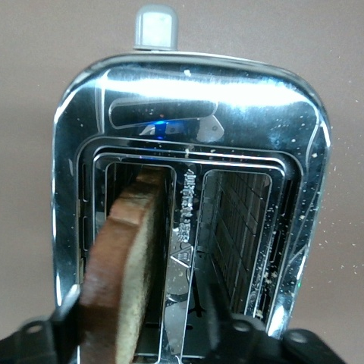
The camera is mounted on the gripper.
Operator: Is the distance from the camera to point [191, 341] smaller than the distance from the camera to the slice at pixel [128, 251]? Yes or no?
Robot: no
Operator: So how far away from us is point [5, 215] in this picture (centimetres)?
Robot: around 34 centimetres
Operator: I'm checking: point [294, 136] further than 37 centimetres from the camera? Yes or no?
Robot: no
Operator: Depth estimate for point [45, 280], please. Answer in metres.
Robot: around 0.37 metres
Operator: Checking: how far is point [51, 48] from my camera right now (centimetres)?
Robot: around 29 centimetres
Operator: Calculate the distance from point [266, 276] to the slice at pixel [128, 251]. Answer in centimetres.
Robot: around 9 centimetres
